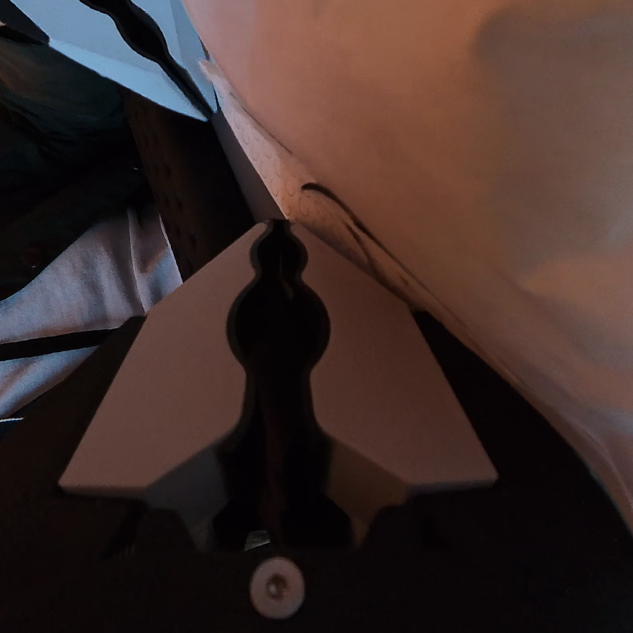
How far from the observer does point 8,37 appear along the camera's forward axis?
0.26 metres

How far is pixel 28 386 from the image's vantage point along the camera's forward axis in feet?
1.13

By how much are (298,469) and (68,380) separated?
99 millimetres

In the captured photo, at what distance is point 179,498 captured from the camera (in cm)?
6.8

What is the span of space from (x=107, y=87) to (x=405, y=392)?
36.6 centimetres

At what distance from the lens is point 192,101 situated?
178mm

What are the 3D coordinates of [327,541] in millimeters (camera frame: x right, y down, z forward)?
(2, 70, 156)

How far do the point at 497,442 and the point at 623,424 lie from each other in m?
0.02

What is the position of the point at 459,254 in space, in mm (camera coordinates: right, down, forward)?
(26, -13, 88)

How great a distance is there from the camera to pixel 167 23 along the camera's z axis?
16.2cm

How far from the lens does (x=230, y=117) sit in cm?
17.0

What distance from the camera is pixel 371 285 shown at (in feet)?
0.35

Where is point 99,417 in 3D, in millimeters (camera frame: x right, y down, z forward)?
(-36, 16, 74)

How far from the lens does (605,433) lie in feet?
0.24

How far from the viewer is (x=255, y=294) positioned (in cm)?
10.5
